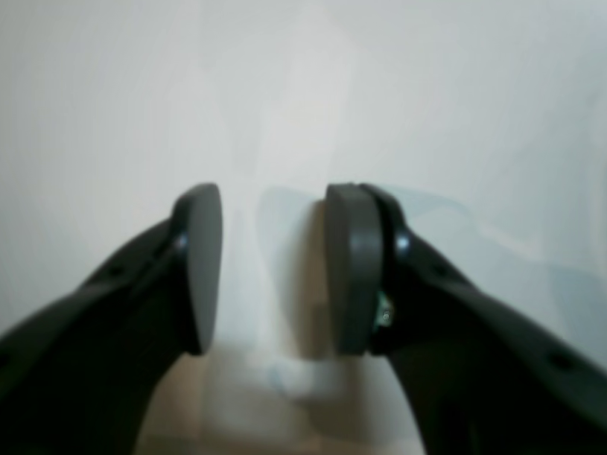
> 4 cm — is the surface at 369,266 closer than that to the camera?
nope
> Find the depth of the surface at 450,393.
~7.7 cm
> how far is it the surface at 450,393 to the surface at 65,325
~6.9 cm
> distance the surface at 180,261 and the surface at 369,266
~4.1 cm
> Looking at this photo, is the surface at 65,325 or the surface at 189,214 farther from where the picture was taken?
the surface at 189,214
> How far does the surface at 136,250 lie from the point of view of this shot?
~9.0 cm
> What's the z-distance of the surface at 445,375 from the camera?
~7.7 cm
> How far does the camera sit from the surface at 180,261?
~8.8 cm
